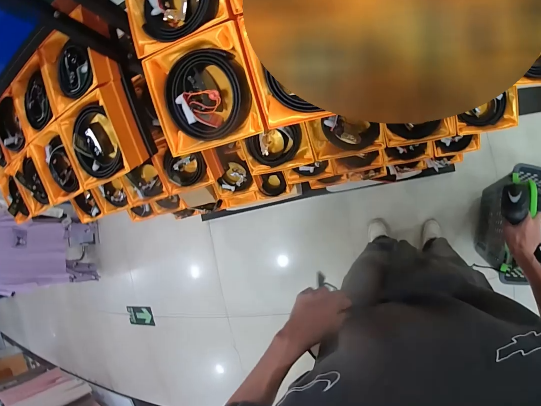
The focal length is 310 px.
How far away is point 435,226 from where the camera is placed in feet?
4.443

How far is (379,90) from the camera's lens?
37.9 centimetres

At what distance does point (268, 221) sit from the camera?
1600mm

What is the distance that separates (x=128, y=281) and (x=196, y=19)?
89.53 inches

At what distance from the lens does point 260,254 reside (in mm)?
1665

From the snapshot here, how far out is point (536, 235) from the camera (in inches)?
19.21

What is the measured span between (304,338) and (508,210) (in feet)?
1.684

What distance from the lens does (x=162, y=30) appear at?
36.6cm

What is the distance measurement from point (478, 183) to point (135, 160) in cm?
150.9

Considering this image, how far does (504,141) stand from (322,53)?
1.401m

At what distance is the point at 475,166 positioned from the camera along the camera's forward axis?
1298 millimetres

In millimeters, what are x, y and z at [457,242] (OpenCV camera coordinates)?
(905, 208, 1299)

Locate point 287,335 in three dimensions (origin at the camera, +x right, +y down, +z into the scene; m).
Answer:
(0.018, 0.202, 0.444)

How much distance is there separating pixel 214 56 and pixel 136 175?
580 millimetres

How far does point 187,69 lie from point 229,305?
5.374 feet

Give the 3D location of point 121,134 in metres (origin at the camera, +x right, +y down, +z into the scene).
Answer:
(-0.253, -0.106, 0.461)

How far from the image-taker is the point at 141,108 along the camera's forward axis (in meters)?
0.504

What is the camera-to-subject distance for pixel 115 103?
45.0 cm
